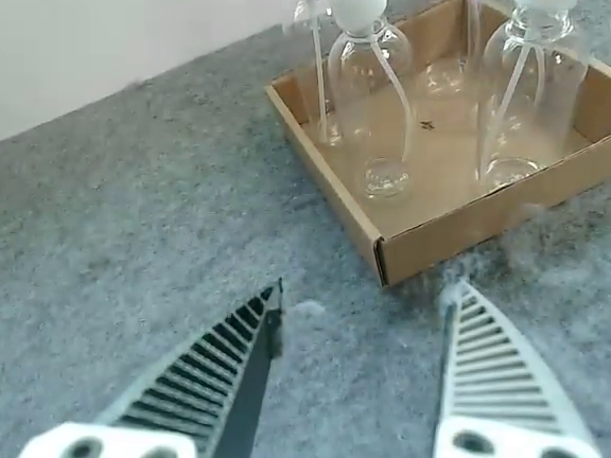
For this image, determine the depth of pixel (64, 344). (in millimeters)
270
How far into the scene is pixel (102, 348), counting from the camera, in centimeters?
26
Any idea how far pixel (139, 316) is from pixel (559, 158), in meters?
0.25
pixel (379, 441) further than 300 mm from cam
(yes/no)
No.
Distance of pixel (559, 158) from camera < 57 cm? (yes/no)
Yes.
